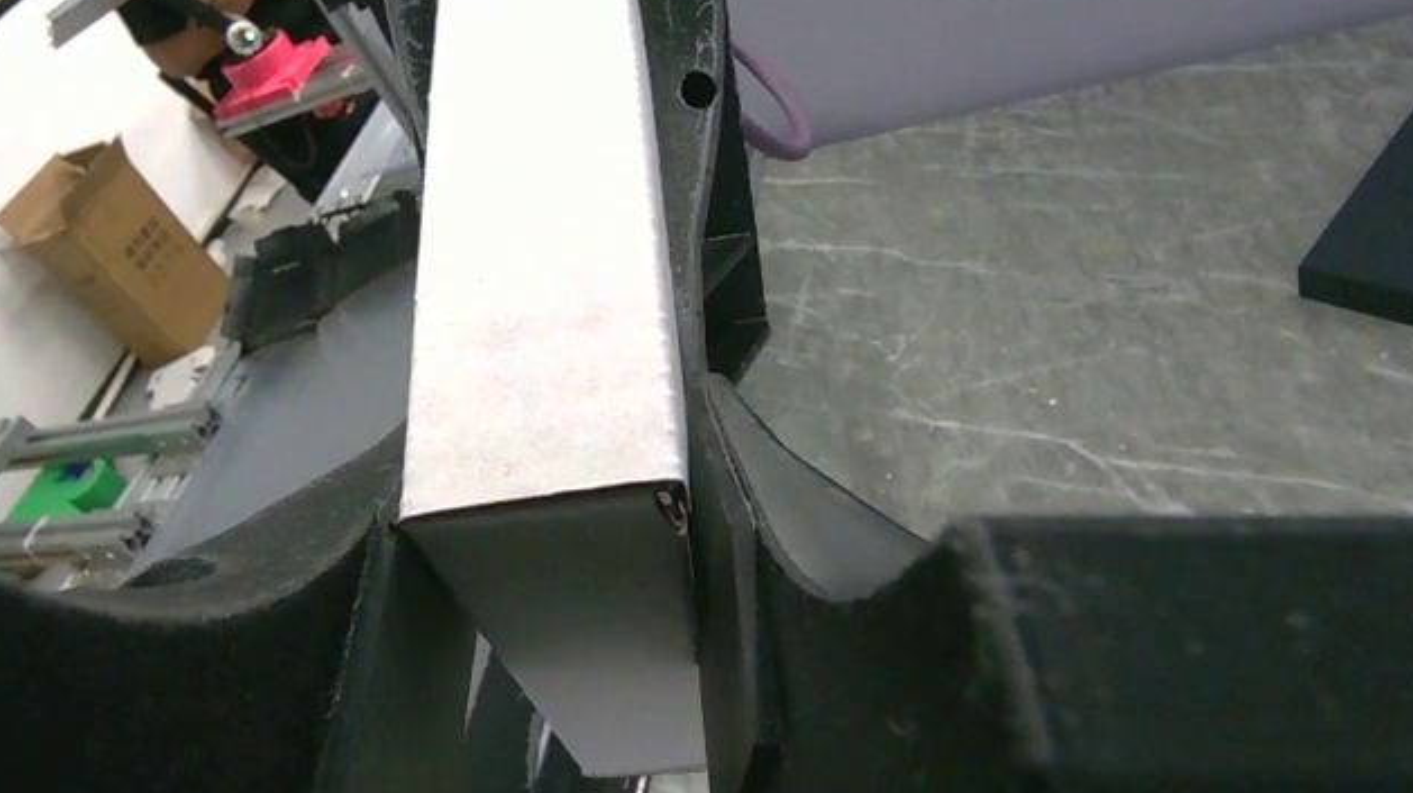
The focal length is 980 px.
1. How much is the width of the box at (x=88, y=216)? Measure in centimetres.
approximately 33.5 cm
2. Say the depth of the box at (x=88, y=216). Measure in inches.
approximately 101.7 in
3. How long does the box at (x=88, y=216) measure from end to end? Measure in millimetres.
approximately 627 mm
